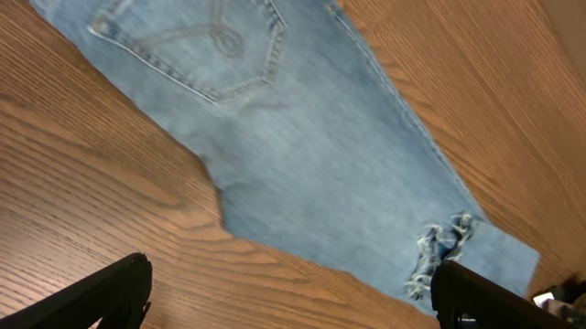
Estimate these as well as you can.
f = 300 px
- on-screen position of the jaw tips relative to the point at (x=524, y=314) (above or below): Above.
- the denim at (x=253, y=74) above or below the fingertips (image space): Above.
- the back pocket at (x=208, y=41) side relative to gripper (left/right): Left.
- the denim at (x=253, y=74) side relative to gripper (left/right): Left.
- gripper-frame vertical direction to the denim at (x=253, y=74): Up.
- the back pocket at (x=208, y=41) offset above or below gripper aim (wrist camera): Up: 5.5 centimeters.
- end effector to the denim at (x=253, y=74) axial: 24.4 centimeters.
